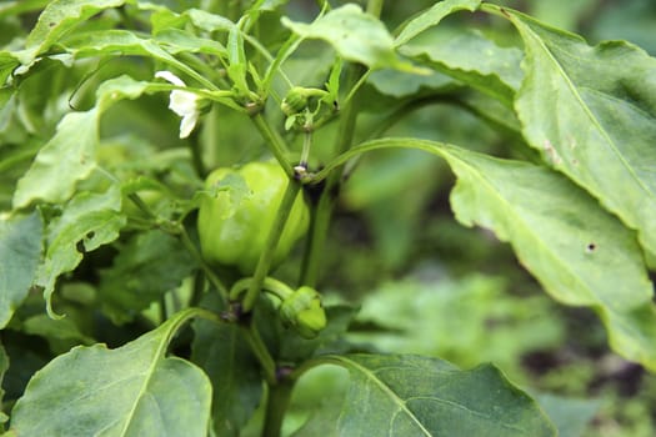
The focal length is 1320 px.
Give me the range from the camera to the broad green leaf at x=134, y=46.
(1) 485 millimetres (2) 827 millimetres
1
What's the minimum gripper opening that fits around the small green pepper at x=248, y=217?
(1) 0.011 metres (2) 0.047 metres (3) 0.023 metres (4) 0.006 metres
2
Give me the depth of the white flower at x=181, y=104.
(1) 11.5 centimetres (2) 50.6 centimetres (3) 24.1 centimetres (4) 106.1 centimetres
2
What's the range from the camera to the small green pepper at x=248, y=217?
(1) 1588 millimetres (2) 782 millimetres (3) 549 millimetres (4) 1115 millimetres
3
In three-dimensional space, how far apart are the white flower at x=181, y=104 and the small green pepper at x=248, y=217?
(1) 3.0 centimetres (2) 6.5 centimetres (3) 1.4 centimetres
2
